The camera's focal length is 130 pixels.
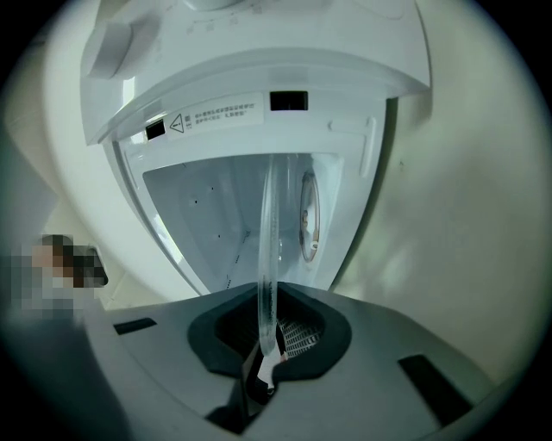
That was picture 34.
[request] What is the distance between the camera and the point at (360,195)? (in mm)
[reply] It's about 94 mm away.
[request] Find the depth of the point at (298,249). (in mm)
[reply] 365 mm.
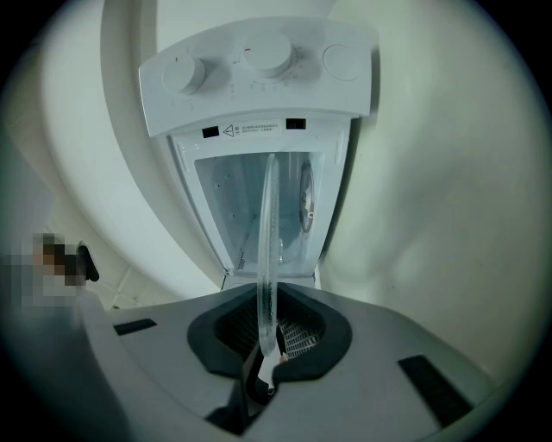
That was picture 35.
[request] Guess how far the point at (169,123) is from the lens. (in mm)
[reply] I'd say 100 mm.
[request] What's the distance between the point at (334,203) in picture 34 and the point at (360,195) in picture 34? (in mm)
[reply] About 22 mm apart.
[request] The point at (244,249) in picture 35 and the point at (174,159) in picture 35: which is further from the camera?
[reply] That's the point at (244,249) in picture 35.
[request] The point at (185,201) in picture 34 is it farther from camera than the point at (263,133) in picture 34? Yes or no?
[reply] Yes.
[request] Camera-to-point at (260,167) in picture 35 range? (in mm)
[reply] That's 426 mm.
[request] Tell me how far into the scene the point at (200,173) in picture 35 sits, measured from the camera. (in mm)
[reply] Looks like 179 mm.
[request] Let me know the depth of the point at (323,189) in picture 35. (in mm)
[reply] Close to 181 mm.
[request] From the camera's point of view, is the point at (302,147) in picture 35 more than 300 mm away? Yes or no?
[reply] No.
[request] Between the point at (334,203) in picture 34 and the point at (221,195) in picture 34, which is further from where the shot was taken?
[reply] The point at (221,195) in picture 34 is farther.
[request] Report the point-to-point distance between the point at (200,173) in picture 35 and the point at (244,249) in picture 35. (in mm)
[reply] Around 277 mm.
